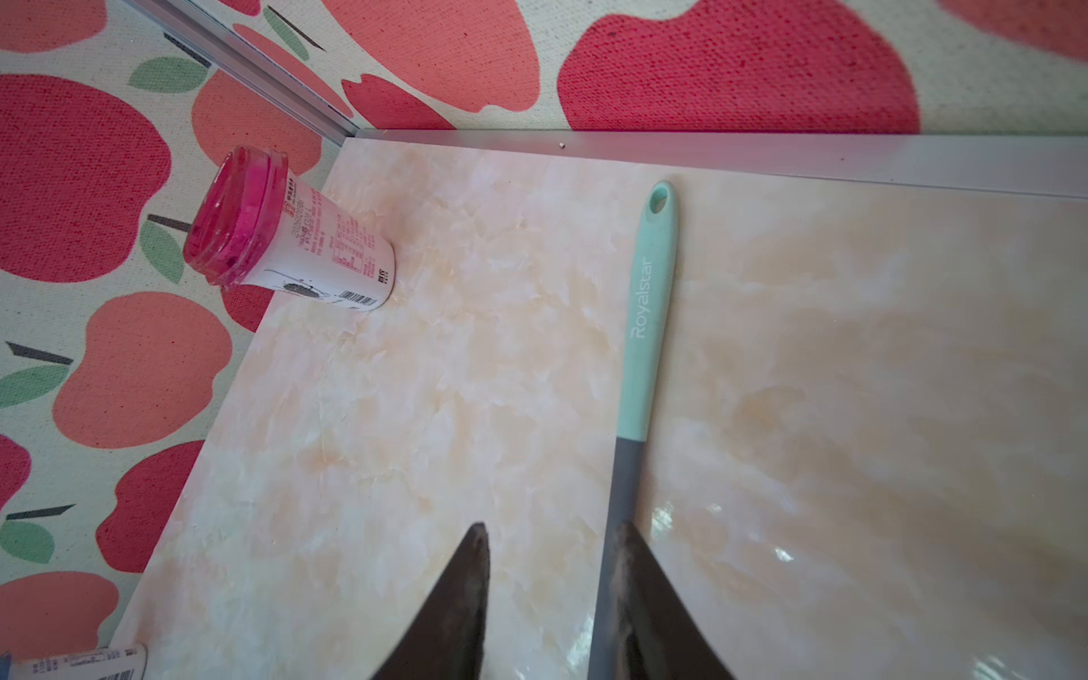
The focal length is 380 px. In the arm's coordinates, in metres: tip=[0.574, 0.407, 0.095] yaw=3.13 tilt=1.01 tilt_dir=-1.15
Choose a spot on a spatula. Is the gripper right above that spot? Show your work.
Spatula: at (644, 328)
Going straight down, the gripper lands at: (644, 532)
Gap right in the image ≈ 0.010 m
Gap up in the image ≈ 0.074 m
Image right, in the arm's axes = (cos(yaw), sin(yaw)) = (cos(3.13), sin(3.13)) = (-1.000, 0.012)
Image up, in the arm's axes = (-sin(yaw), cos(yaw)) = (-0.012, -1.000)
Move = gap right × image right + gap up × image up = 0.010 × (-1.000, 0.012) + 0.074 × (-0.012, -1.000) = (-0.011, -0.074) m
Goal = tip + move = (0.574, 0.407) + (-0.011, -0.074) = (0.563, 0.333) m
Length of the move = √((-0.011)² + (-0.074)²) = 0.075 m
Lined up (within 0.02 m)? 0.075 ≥ 0.02, so no
